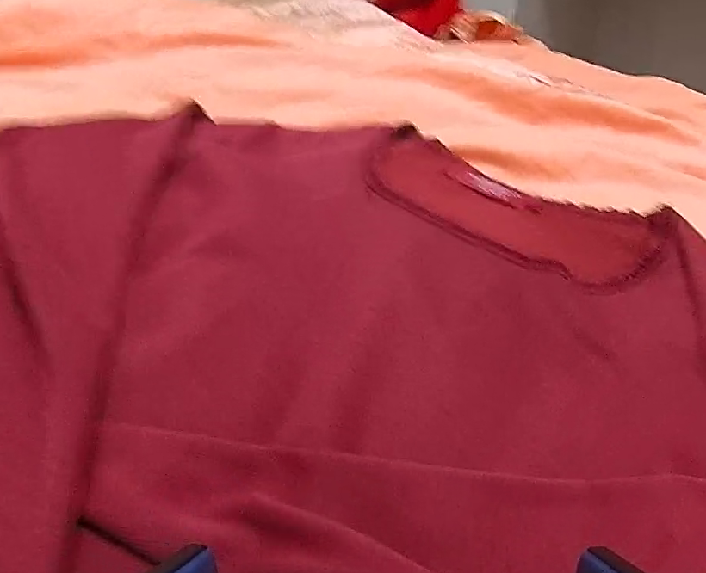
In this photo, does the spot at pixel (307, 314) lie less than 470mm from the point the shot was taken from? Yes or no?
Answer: yes
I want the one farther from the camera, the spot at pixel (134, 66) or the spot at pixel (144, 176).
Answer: the spot at pixel (134, 66)
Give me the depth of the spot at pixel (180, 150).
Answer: 360mm
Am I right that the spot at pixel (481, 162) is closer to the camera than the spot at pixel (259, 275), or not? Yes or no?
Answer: no
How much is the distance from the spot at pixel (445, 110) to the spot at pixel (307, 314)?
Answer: 300mm
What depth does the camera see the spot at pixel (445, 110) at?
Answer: 489mm
